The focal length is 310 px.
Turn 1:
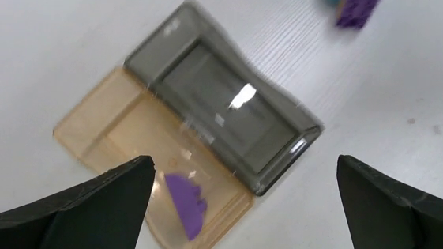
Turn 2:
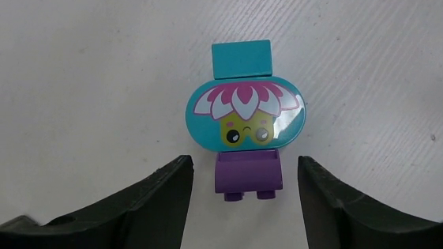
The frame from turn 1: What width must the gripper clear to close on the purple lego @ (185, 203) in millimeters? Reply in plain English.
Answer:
The width across the purple lego @ (185, 203) works out to 25 millimetres.
